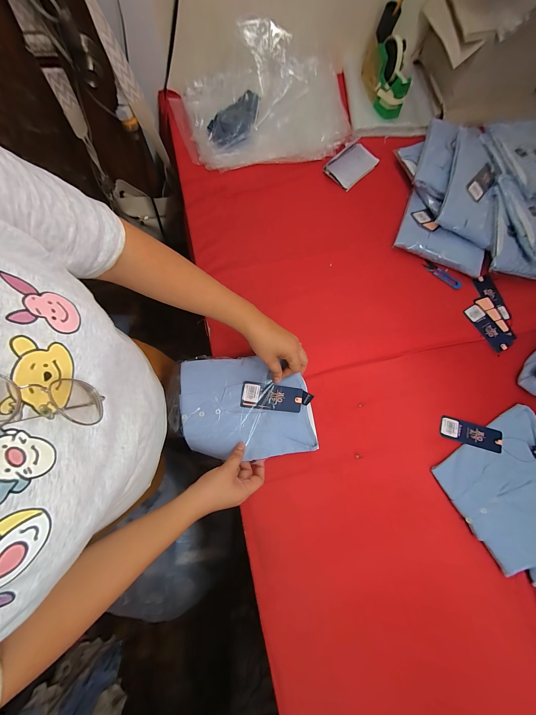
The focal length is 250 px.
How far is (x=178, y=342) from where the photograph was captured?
0.914 meters

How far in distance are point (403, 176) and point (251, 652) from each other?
5.210 ft

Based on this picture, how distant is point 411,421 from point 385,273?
35.5cm

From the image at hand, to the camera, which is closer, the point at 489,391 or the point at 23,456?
the point at 23,456

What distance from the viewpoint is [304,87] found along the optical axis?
0.685 metres

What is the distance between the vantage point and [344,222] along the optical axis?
64.4 centimetres

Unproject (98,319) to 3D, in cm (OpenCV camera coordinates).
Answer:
(-17.3, -3.9, 25.4)

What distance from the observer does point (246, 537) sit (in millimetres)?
483

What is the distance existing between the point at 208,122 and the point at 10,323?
2.657ft

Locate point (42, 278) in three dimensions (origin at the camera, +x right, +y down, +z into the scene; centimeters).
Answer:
(-19.0, -6.6, 20.9)

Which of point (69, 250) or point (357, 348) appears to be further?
point (357, 348)

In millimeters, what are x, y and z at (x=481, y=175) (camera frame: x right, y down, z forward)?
(510, -436, 596)

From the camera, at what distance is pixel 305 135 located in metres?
0.686

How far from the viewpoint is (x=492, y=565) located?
48.8 centimetres

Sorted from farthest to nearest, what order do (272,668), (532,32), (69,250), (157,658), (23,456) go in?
(157,658), (532,32), (272,668), (69,250), (23,456)

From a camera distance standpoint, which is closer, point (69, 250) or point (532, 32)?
point (69, 250)

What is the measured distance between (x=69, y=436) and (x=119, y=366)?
9.0 cm

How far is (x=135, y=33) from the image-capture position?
2.171ft

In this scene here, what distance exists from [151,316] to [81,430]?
712 mm

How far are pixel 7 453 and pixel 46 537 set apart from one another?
7.0 cm

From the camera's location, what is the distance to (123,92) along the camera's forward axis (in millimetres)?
573

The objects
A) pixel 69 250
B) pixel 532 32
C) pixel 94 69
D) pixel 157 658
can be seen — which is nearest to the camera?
pixel 69 250

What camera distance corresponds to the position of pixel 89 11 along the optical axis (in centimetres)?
45.6
